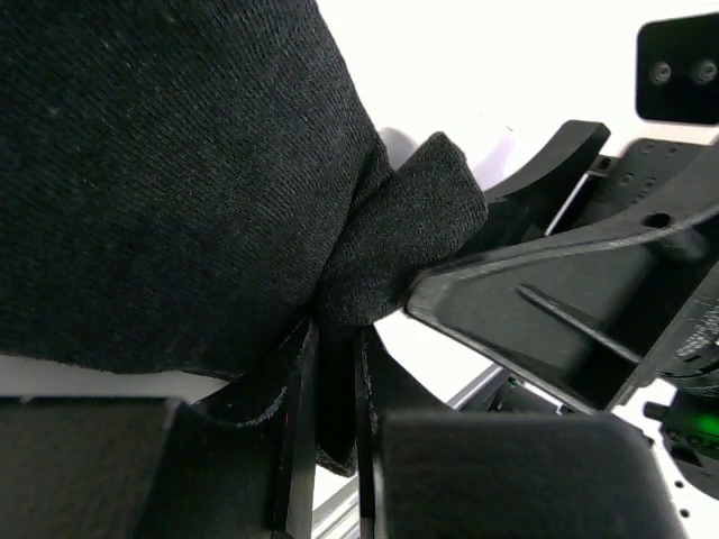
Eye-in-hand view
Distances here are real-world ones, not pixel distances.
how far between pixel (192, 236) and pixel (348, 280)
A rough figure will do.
roughly 5 cm
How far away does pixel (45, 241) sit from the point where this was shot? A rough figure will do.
About 8 cm.
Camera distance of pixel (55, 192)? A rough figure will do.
Depth: 8 cm.
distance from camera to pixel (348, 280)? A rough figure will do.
Pixel (348, 280) sits about 14 cm away.
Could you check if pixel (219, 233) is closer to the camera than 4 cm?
nope
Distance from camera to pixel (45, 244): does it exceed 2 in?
yep
